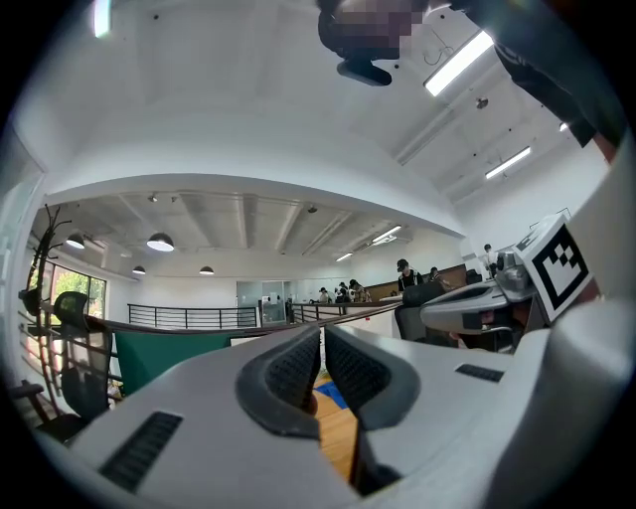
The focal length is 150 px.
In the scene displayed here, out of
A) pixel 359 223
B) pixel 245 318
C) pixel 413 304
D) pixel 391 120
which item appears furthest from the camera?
pixel 245 318

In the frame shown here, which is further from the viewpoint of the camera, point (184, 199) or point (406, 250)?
point (406, 250)

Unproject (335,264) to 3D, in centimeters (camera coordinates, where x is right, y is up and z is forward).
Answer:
(62.7, -43.7, 580.3)

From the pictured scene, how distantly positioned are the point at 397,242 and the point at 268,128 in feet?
16.24

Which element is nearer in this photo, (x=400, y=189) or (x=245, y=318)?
(x=400, y=189)

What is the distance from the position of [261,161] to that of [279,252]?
15.780 ft

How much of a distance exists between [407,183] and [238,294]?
19.738 ft

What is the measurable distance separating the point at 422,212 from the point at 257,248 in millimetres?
5479

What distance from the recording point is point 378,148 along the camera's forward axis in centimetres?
212.6

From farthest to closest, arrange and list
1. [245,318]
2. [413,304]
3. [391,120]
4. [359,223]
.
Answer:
[245,318] > [359,223] > [391,120] > [413,304]

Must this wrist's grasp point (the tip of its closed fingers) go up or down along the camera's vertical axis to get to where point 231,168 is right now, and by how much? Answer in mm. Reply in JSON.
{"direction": "up", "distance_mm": 748}

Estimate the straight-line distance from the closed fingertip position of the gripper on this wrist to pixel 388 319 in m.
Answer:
1.27

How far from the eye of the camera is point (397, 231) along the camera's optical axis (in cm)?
453.8

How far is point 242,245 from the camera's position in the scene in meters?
5.40

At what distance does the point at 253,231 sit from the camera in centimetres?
477.2

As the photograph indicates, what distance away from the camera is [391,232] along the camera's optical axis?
13.795 feet

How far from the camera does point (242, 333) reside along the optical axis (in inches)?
29.43

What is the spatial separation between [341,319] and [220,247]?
5735 mm

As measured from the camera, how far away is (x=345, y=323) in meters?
0.99

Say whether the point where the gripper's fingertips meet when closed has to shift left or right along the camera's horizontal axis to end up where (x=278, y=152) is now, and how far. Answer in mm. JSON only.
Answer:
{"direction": "left", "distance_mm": 400}

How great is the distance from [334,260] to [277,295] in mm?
2554

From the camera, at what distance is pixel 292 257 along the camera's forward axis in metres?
5.82

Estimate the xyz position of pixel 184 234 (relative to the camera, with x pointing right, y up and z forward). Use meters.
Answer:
(-4.592, 0.670, 4.081)

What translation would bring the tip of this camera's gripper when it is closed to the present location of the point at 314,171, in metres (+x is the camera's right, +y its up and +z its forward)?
(-0.055, 0.862, 1.255)

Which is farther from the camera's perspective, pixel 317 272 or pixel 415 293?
pixel 317 272

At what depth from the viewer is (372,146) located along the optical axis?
6.750ft

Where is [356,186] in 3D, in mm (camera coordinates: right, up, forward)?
(408, 745, 1550)
